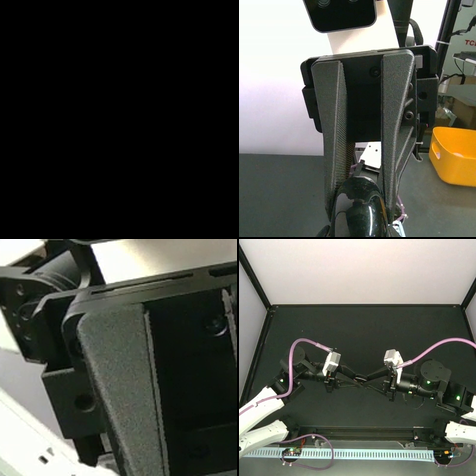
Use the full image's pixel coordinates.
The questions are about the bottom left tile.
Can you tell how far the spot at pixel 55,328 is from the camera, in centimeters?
17.5 centimeters
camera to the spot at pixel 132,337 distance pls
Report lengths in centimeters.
14.2 centimeters
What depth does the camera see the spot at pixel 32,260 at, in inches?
12.2 inches
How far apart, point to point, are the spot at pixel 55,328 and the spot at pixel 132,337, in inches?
1.6 inches
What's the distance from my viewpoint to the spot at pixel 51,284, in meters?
0.267 meters
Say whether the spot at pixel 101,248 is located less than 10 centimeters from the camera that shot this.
nope
